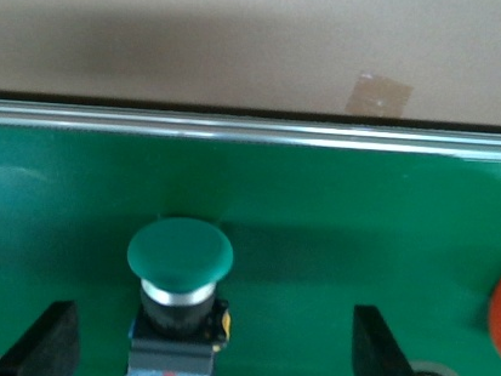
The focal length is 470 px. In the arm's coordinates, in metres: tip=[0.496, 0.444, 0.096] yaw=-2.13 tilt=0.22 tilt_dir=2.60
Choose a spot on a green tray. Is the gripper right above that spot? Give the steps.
Green tray: pixel (3, 210)
Going straight down, the gripper lands at: (221, 293)
Offset right in the picture: about -0.085 m
Offset up in the picture: about 0.027 m
Picture right, in the arm's axes = (cos(yaw), sin(yaw)) = (cos(-2.13), sin(-2.13)) = (-0.531, -0.848)
Picture up, in the arm's axes = (-sin(yaw), cos(yaw)) = (0.848, -0.531)
Move = offset right * picture right + offset up * picture up = -0.085 * (-0.531, -0.848) + 0.027 * (0.848, -0.531) = (0.068, 0.058) m
Goal = tip + move = (0.496, 0.444) + (0.068, 0.058) = (0.564, 0.502) m
Length of the move = sqrt(0.068^2 + 0.058^2) = 0.089 m
Lined up (within 0.02 m)? 0.089 >= 0.02, so no
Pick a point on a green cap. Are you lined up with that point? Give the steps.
Green cap: pixel (181, 254)
Going straight down, the gripper lands at: (221, 293)
Offset right in the picture: about -0.014 m
Offset up in the picture: about 0.017 m
Picture right, in the arm's axes = (cos(yaw), sin(yaw)) = (cos(-2.13), sin(-2.13)) = (-0.531, -0.848)
Picture up, in the arm's axes = (-sin(yaw), cos(yaw)) = (0.848, -0.531)
Move = offset right * picture right + offset up * picture up = -0.014 * (-0.531, -0.848) + 0.017 * (0.848, -0.531) = (0.022, 0.003) m
Goal = tip + move = (0.496, 0.444) + (0.022, 0.003) = (0.518, 0.447) m
Length of the move = sqrt(0.022^2 + 0.003^2) = 0.022 m
Lined up (within 0.02 m)? 0.022 >= 0.02, so no
